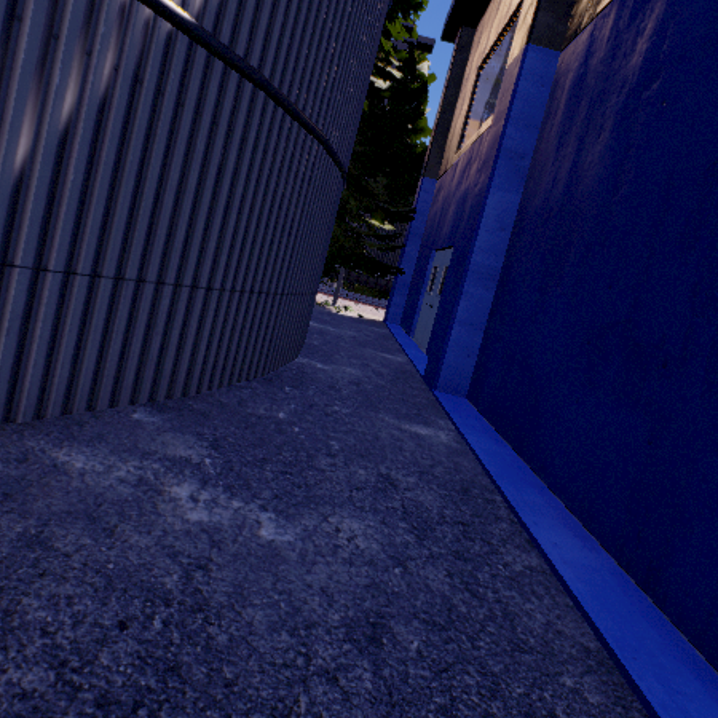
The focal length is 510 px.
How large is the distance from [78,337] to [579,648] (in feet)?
11.1

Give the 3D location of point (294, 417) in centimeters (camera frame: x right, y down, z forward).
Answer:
(-60, 51, 477)

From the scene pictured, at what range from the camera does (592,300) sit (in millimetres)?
4384

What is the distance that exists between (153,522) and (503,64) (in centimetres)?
1196

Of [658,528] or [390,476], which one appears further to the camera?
[390,476]

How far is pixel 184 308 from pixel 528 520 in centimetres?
309

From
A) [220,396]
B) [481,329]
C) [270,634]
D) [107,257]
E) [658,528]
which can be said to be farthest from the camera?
[481,329]

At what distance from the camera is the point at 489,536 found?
3396 millimetres

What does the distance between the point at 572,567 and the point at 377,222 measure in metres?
15.6

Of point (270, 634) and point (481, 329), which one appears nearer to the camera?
point (270, 634)

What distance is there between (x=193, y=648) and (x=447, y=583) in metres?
1.34

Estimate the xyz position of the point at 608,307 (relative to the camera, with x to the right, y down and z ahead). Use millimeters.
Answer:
(2012, -436, 4101)

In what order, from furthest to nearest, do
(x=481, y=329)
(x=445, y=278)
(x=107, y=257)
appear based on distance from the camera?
(x=445, y=278) → (x=481, y=329) → (x=107, y=257)

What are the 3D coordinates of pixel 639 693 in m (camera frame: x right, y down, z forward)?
(1.16, 1.37, 2.27)

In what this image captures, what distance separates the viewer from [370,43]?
6520mm

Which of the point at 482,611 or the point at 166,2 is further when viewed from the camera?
the point at 166,2

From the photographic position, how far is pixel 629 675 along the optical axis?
2344mm

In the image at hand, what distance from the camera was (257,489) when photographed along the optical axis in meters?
3.21

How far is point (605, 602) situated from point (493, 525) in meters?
0.83

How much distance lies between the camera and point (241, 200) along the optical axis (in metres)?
4.39

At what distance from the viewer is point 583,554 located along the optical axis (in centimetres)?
339

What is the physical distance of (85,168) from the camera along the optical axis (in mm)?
3046

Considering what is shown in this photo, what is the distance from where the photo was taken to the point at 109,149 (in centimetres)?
314
